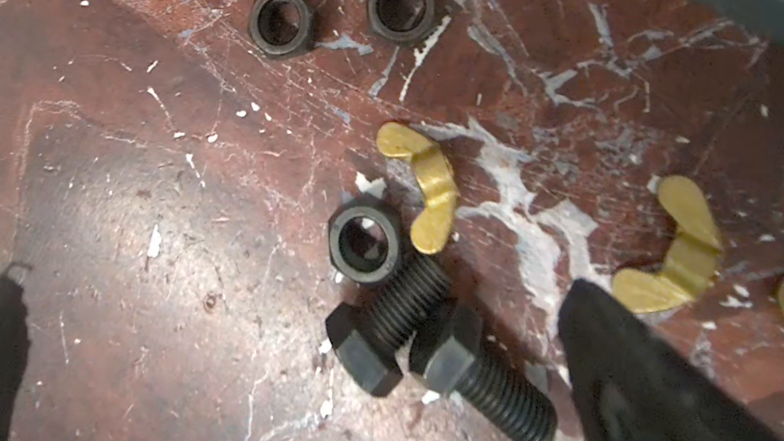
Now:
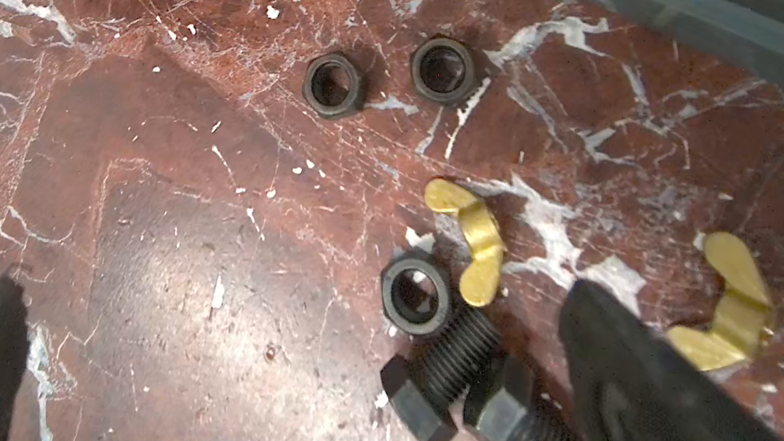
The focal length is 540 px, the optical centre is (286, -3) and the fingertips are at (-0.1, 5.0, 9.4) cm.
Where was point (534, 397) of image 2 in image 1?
[482, 343]
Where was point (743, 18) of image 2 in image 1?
out of view
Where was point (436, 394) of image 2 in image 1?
[382, 342]
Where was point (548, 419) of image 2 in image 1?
[495, 363]
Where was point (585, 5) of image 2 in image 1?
out of view
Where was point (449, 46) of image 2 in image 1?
out of view
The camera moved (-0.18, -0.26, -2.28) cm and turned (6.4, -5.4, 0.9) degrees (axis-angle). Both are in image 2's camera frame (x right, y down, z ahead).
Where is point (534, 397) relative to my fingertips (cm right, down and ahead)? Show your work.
Same point in image 1: (482, 343)
Lens distortion: small
Without the rotation = (482, 343) rotated by (-6.4, 5.4, -0.9) degrees = (569, 449)
Parallax in y = 449 - 397 = 52 px
Pixels from centre = 449 - (-3) = 452 px
Depth = (focal length · move down - pixels from centre · move ahead) / parallax = (540 · (-0.26) - 452 · (-2.28)) / 52 = (-140.4 - (-1030.56)) / 52 = 890.16 / 52 = 17.1 cm
Right of the camera ≈ 7.9 cm
Down from the camera ≈ 11.9 cm
Offset = (right, down, depth) - fingertips = (7.9, 11.9, 17.1) - (-0.1, 5.0, 9.4) = (8.0, 6.9, 7.7) cm
Between the fingers? no
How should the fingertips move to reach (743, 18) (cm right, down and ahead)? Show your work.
Same point in image 1: out of view, so can't triangulate
Depth by eye ≈ 14.0 cm
Right of the camera = (x - centre x) · depth / focal length = (743 - 286) · 14.0 / 540 = 11.8 cm
Down from the camera = (y - centre y) · depth / focal length = (18 - (-3)) · 14.0 / 540 = 0.5 cm
Offset = (right, down, depth) - fingertips = (11.8, 0.5, 14.0) - (-0.1, 5.0, 9.4) = (11.9, -4.5, 4.6) cm
Between the fingers? no
